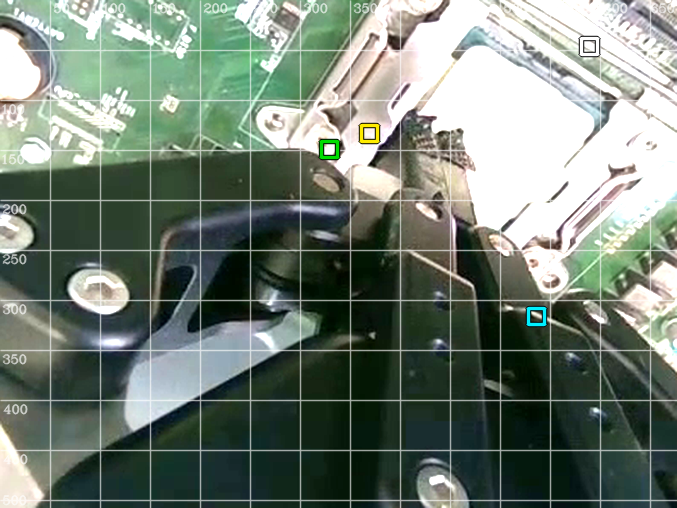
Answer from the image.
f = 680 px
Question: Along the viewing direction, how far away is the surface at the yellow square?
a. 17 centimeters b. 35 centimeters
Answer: a

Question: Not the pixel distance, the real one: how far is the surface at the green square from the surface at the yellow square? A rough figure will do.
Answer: 1 centimeter.

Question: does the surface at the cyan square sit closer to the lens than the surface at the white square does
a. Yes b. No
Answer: a

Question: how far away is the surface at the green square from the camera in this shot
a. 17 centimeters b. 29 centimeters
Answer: a

